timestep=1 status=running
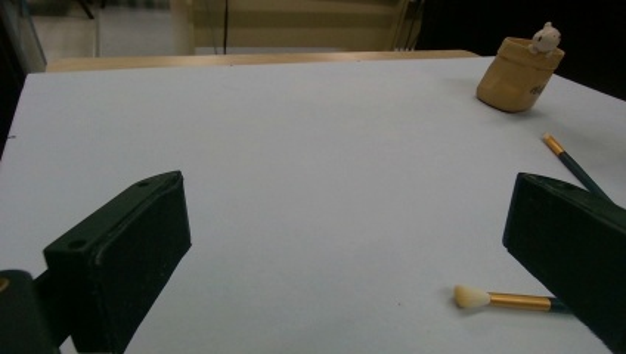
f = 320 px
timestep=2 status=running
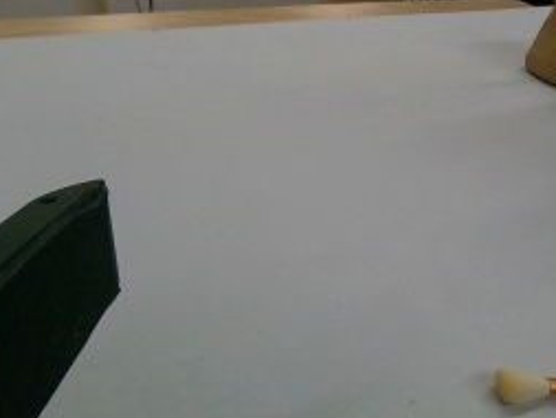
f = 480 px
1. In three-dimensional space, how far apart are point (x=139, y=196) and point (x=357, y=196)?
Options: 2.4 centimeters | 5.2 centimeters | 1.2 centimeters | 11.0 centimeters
11.0 centimeters
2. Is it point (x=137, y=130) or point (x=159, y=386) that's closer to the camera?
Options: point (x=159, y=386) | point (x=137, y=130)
point (x=159, y=386)
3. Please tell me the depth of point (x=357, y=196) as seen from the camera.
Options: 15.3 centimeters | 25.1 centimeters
25.1 centimeters
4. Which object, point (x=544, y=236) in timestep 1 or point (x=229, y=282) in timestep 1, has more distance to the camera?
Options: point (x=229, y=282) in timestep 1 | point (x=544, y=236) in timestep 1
point (x=229, y=282) in timestep 1
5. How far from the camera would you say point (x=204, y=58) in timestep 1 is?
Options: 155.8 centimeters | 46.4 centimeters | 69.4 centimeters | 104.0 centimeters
46.4 centimeters
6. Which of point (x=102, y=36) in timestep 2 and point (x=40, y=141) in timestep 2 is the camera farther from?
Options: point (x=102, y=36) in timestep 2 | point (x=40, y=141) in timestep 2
point (x=102, y=36) in timestep 2
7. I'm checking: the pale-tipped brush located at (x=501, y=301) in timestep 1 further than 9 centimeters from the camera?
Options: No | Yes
Yes
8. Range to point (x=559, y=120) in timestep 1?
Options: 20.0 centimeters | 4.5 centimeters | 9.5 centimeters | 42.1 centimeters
42.1 centimeters
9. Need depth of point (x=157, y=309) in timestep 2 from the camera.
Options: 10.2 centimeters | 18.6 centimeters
18.6 centimeters
